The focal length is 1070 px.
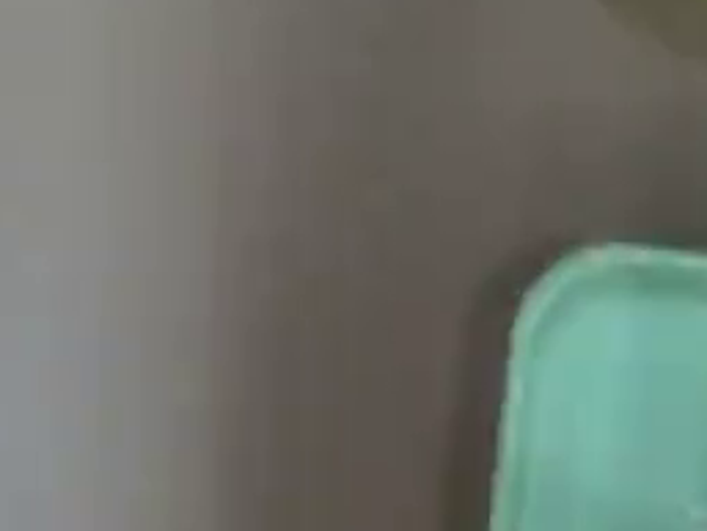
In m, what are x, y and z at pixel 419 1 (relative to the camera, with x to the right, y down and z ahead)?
(0.022, -0.083, 0.346)

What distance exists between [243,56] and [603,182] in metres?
0.121

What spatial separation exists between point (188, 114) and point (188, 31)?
25mm

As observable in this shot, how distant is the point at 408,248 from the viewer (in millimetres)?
340

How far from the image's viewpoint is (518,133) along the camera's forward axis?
13.57 inches

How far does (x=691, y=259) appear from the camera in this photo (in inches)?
13.37

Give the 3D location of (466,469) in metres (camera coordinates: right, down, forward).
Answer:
(0.036, 0.065, 0.336)

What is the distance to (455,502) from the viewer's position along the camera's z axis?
0.335m

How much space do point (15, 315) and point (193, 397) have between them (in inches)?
2.33

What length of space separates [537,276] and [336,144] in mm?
76

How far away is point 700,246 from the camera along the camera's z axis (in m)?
0.345

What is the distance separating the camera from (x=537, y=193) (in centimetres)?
34.3

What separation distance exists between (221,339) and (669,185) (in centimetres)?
15.2

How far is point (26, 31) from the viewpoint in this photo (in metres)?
0.340

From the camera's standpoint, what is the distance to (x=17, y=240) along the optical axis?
335 mm

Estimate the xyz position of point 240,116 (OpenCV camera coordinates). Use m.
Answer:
(-0.034, -0.045, 0.341)

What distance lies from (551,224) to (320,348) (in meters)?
0.084

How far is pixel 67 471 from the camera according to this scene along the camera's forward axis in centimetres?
33.0
